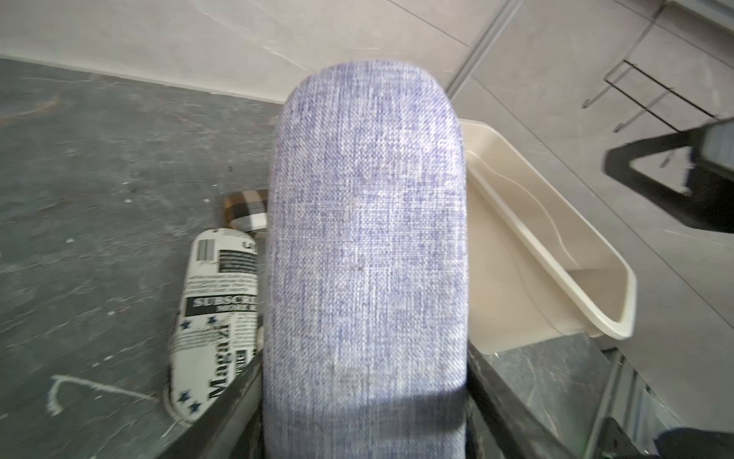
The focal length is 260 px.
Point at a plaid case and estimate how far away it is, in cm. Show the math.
Pixel: (246, 204)
Opposite edges: (245, 191), (245, 232)
Size in the image = 232 − 191 = 41 px
Physical size ≈ 5.0 cm
Depth = focal length × physical size / size in the image = 260 × 5.0 / 41 = 31.7 cm
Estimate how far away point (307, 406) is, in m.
0.072
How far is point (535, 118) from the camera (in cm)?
63.2
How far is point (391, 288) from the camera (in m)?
0.071
